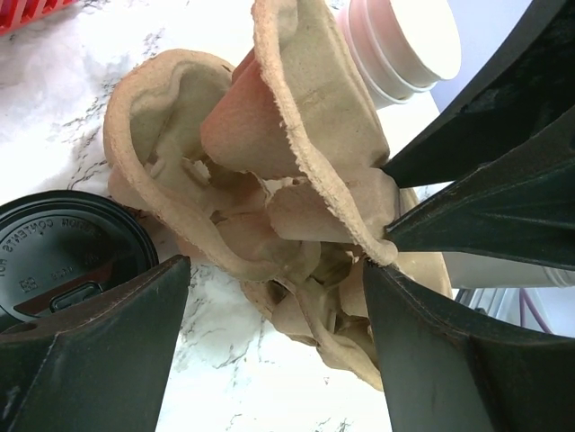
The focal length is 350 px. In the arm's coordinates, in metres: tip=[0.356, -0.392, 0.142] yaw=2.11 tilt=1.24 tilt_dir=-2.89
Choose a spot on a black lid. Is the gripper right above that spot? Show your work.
Black lid: pixel (70, 245)
Where the gripper would land: (274, 264)
Offset right in the image ≈ -0.065 m
Offset up in the image ≈ 0.017 m
Image right, in the arm's axes = (cos(yaw), sin(yaw)) = (cos(2.11), sin(2.11)) = (-0.513, 0.858)
Image up, in the arm's axes = (-sin(yaw), cos(yaw)) = (-0.858, -0.513)
Move = offset right × image right + offset up × image up = -0.065 × (-0.513, 0.858) + 0.017 × (-0.858, -0.513) = (0.019, -0.064) m
Goal = tip + move = (0.356, -0.392) + (0.019, -0.064) = (0.375, -0.456) m
Length of the move = √(0.019² + (-0.064)²) = 0.067 m
Lined up (within 0.02 m)? 0.067 ≥ 0.02, so no
